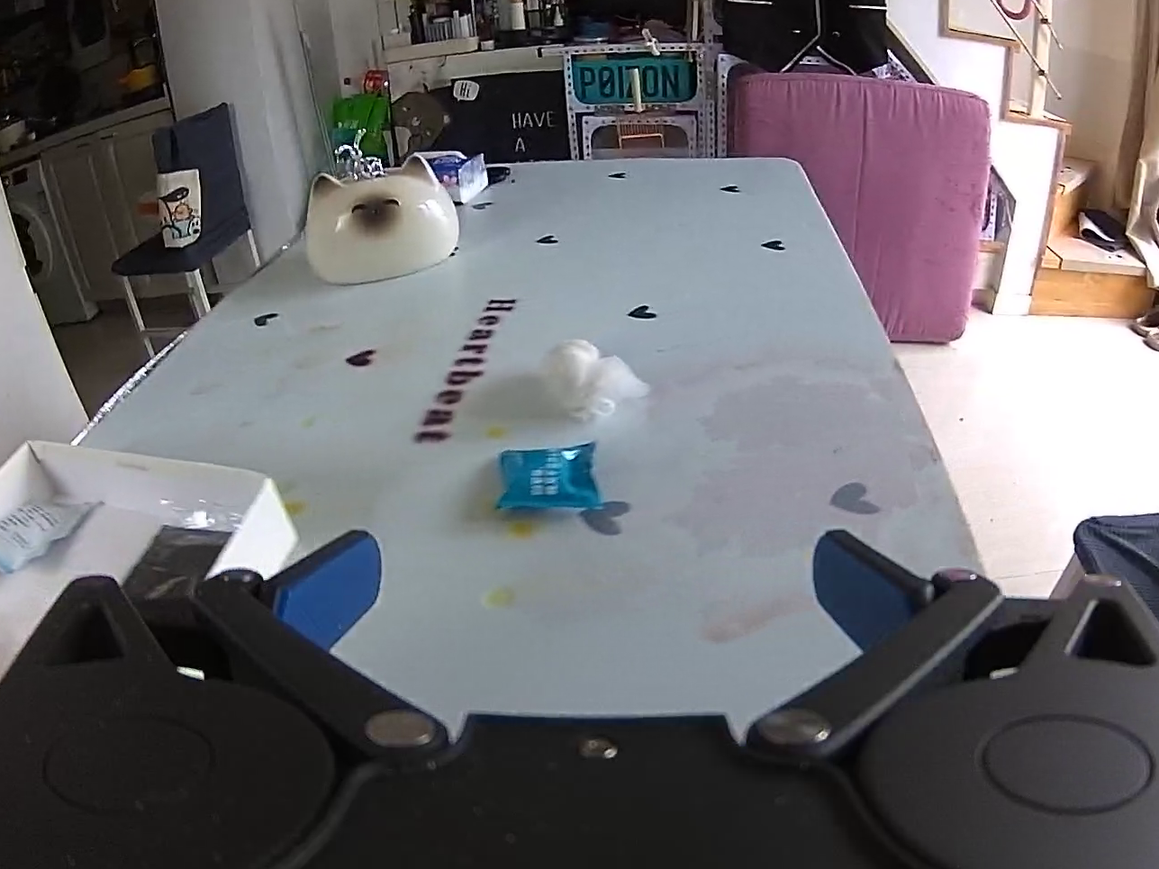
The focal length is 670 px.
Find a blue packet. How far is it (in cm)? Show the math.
Location: (540, 478)
Edge pixels: (503, 484), (593, 475)
Span in pixels = sqrt((593 - 503)^2 + (484 - 475)^2) = 90 px
Real span ≈ 5.4 cm
Distance from the camera = focal length * real span / span in pixels = 670 * 5.4 / 90 = 40.2 cm
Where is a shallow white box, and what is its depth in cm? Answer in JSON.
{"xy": [145, 494], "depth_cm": 37.7}
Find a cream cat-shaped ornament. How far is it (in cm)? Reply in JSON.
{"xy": [375, 226], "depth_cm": 66.0}
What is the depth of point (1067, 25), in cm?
178.7
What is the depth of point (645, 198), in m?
0.857
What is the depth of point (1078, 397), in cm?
159.5
